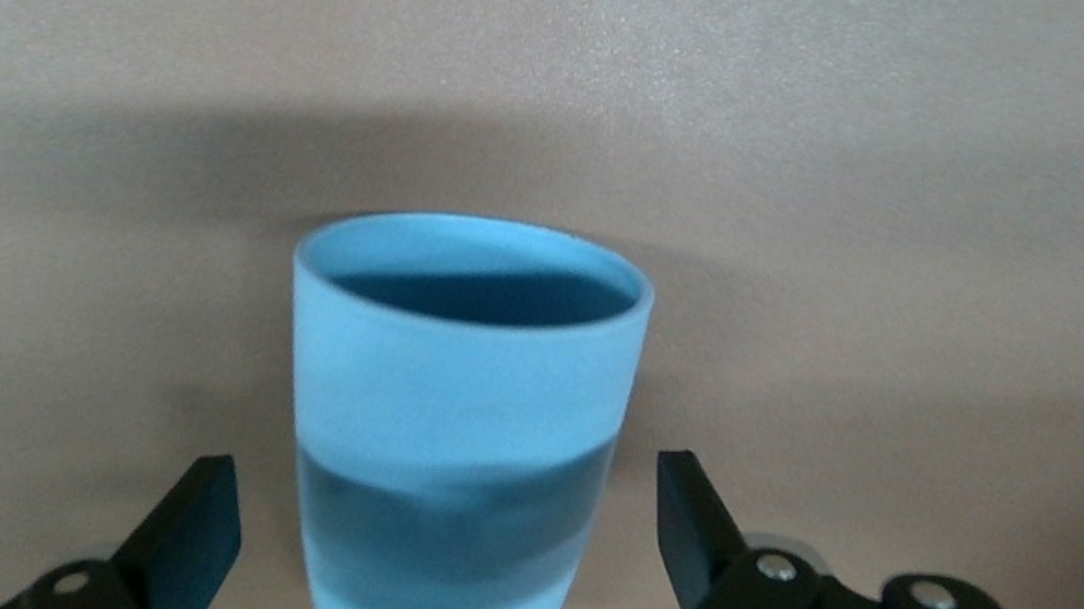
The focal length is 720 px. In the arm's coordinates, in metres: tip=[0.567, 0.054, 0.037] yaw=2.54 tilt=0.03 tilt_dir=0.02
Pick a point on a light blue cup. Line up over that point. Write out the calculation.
Light blue cup: pixel (468, 345)
Where the gripper would land: (449, 470)
Offset right in the picture: about 0.007 m
Offset up in the picture: about 0.039 m
Picture right, in the arm's axes = (cos(yaw), sin(yaw)) = (cos(2.54), sin(2.54)) = (-0.824, 0.566)
Picture up, in the arm's axes = (-sin(yaw), cos(yaw)) = (-0.566, -0.824)
Move = offset right * picture right + offset up * picture up = 0.007 * (-0.824, 0.566) + 0.039 * (-0.566, -0.824) = (-0.028, -0.028) m
New position = tip + move = (0.567, 0.054) + (-0.028, -0.028) = (0.539, 0.026) m
Distance to move = sqrt((-0.028)^2 + (-0.028)^2) = 0.040 m
Lined up before moving (within 0.02 m)? 0.040 >= 0.02, so no
